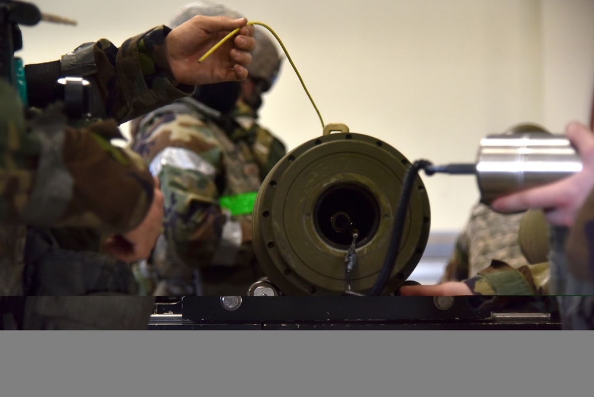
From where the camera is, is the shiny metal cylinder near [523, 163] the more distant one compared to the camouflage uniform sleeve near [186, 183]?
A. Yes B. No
B.
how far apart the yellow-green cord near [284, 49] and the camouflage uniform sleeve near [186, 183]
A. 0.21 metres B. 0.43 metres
B.
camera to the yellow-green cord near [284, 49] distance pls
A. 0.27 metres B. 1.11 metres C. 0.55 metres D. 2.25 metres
D.
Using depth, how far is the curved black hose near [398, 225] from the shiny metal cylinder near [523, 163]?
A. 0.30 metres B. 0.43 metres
A.
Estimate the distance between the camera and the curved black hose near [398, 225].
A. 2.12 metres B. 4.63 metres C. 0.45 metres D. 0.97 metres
A.
